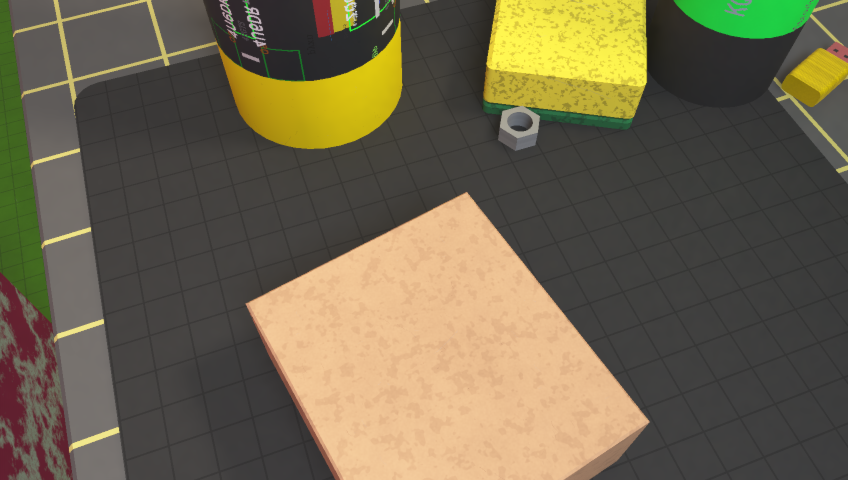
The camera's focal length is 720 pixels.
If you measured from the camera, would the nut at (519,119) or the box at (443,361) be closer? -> The box
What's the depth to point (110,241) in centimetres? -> 28.2 cm
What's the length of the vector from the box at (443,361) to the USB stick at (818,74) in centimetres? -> 22.8 cm
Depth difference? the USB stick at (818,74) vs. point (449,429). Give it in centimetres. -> 11.8 cm
